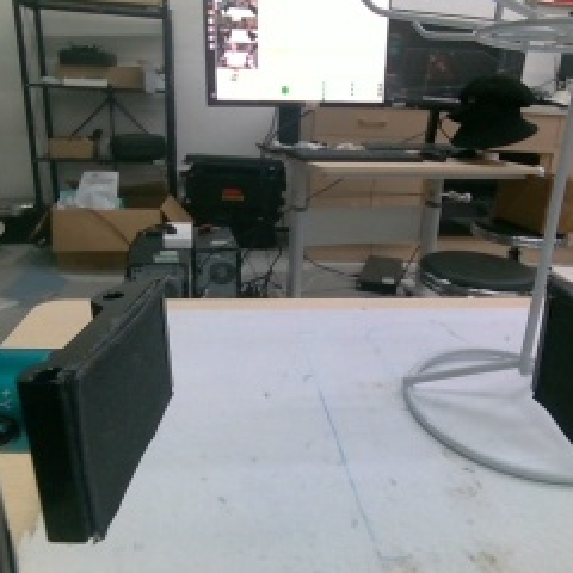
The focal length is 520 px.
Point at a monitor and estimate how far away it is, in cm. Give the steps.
Location: (294, 53)
Opposite edges: (206, 52), (385, 52)
Size in the image = 385 - 206 = 179 px
Real size ~ 60.1 cm
Depth = focal length * real size / size in the image = 520 * 60.1 / 179 = 174.6 cm
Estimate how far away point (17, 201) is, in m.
2.907
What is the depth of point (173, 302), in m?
0.458
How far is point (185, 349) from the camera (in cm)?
37.2
